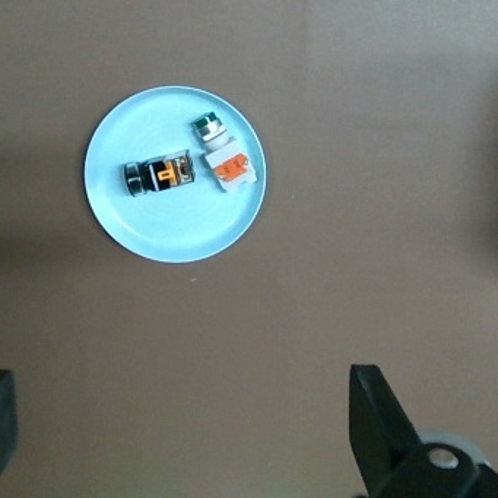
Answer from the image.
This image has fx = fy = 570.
Prompt: I need to line up with the blue plate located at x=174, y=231. How far sideways? Give it in mm. Format: JSON Count left as positive.
Response: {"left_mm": 40}

Prompt: What is the distance that the fingertips are from the orange switch? Give it in mm. Format: JSON
Response: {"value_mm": 402}

Prompt: Would the hand remain short of the blue plate following a 700 mm forward move along its axis? Format: JSON
Response: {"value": false}

